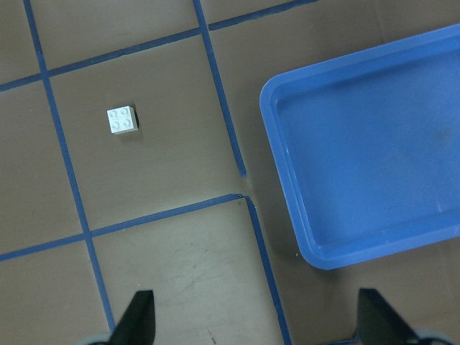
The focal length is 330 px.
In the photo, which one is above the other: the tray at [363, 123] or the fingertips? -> the tray at [363, 123]
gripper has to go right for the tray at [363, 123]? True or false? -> true
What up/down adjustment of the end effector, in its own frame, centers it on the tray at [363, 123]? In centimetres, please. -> up 9.2 cm
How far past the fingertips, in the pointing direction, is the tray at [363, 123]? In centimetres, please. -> 31.7 cm
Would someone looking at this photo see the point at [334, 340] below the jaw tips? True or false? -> true
